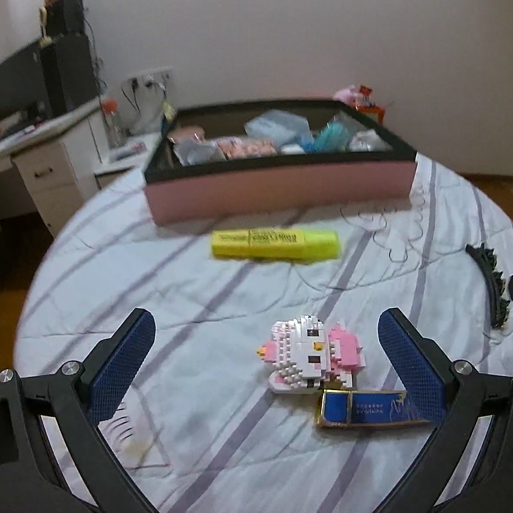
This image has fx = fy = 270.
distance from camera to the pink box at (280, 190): 25 cm
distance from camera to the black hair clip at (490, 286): 16 cm
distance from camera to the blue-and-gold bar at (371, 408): 11 cm
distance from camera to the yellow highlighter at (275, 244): 21 cm
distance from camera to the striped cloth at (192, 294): 19 cm
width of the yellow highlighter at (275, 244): 3 cm
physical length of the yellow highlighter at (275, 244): 11 cm
